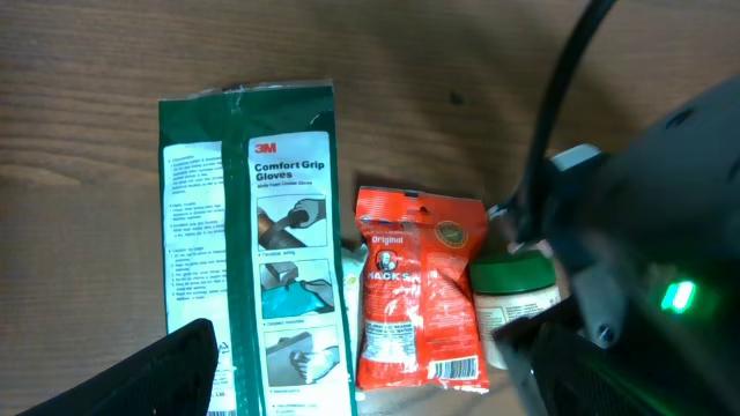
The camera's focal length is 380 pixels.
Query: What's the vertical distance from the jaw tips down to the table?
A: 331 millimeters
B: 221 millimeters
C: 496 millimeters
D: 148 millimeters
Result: B
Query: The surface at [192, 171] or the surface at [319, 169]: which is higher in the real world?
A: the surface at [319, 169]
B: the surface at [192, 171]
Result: A
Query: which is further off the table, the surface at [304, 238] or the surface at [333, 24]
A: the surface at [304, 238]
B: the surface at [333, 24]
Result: A
